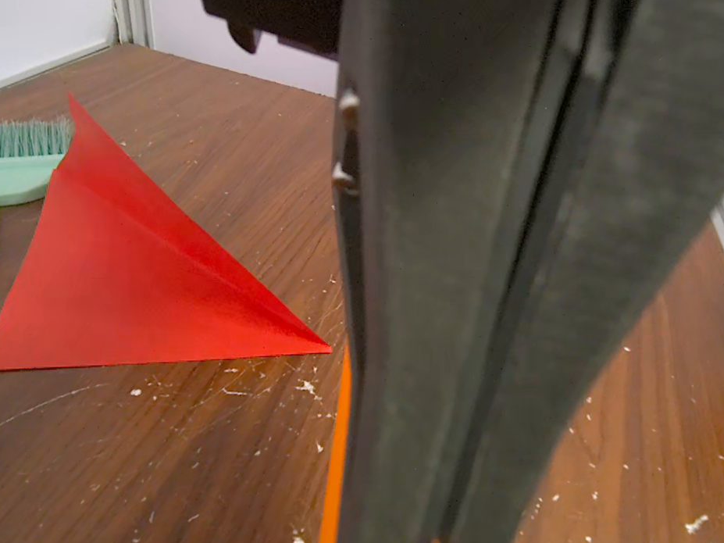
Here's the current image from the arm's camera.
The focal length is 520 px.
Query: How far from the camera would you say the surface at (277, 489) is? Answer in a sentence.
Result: Its depth is about 249mm.
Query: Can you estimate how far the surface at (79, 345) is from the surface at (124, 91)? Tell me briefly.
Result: Estimated: 346mm.
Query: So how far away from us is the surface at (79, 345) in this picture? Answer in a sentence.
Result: I'd estimate 298mm.
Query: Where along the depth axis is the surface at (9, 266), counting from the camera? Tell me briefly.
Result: Roughly 340mm from the viewpoint.
